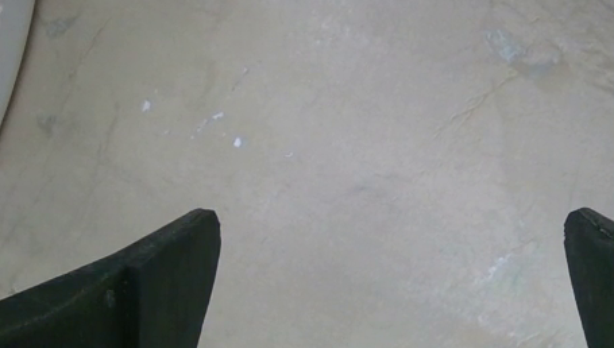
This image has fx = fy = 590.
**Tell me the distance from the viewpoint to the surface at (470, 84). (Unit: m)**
The surface at (470, 84) sits about 0.339 m away.

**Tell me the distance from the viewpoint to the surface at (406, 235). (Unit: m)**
The surface at (406, 235) sits about 0.371 m away.

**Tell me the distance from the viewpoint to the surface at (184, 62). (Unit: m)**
The surface at (184, 62) sits about 0.404 m away.

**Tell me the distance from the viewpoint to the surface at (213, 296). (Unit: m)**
The surface at (213, 296) sits about 0.431 m away.

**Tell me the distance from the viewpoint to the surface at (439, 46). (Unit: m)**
The surface at (439, 46) sits about 0.341 m away.

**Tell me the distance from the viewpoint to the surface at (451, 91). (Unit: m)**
The surface at (451, 91) sits about 0.343 m away.

